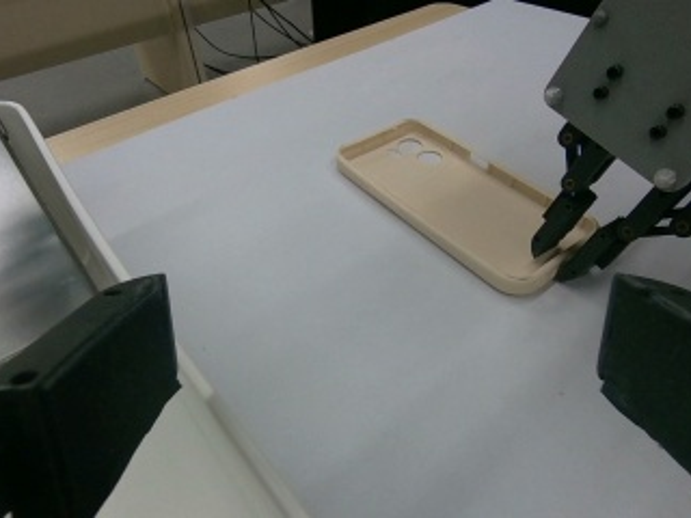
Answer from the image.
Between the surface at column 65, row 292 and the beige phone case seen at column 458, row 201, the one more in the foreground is the surface at column 65, row 292.
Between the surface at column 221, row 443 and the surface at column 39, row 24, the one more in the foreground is the surface at column 221, row 443.
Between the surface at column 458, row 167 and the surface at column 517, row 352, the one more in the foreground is the surface at column 517, row 352.
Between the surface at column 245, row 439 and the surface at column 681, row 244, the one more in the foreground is the surface at column 245, row 439.
